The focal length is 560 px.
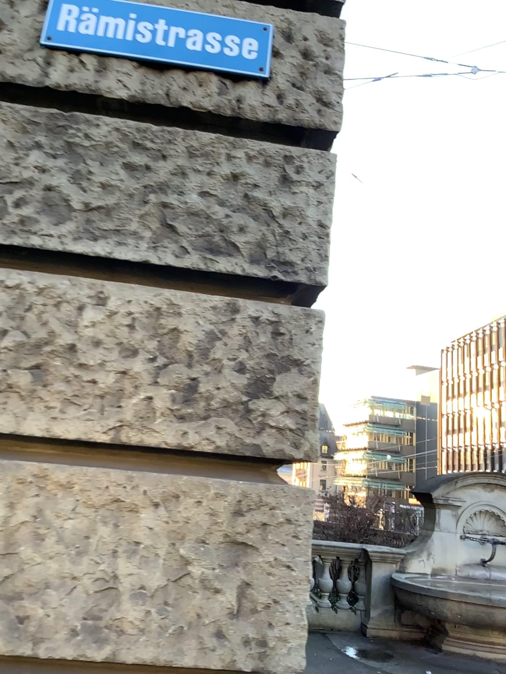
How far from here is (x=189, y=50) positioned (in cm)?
175

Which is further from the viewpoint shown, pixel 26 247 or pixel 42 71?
pixel 42 71

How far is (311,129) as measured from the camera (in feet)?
5.84

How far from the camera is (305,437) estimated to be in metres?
1.54

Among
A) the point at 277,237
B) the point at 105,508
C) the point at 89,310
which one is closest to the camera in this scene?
the point at 105,508

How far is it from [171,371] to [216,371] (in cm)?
12

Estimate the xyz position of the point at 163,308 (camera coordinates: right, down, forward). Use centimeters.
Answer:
(-24, -6, 156)

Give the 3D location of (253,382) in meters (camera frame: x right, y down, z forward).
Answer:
(0.00, 0.14, 1.55)

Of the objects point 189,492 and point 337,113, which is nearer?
point 189,492

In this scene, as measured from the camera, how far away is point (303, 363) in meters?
1.59

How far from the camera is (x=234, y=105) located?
1.76 meters

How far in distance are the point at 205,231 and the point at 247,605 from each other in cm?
101

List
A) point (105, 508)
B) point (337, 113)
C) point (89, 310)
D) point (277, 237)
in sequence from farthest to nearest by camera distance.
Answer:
point (337, 113) > point (277, 237) > point (89, 310) > point (105, 508)

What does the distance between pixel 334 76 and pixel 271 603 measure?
5.14 feet

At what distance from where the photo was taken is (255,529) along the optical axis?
4.75 feet

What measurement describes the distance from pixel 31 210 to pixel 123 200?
26 cm

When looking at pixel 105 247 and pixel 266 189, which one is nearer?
pixel 105 247

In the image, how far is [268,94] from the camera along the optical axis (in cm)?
177

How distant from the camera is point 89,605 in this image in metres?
1.36

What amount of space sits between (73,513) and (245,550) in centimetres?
44

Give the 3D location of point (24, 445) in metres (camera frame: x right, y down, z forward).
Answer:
(-0.62, 0.31, 1.53)

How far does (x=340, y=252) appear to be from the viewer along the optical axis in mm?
1720

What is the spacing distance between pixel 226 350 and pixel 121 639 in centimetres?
76
